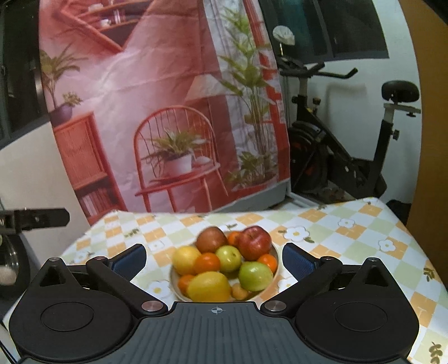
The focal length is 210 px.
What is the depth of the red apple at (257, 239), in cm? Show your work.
Physical span ≈ 5.8 cm
Opposite edges: (239, 250), (268, 233)
Span in pixels = √((268 − 239)² + (250 − 233)²) = 34 px
Depth = focal length × physical span / span in pixels = 210 × 5.8 / 34 = 35.8 cm
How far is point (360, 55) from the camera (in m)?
0.880
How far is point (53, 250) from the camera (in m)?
1.062
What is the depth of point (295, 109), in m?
1.259
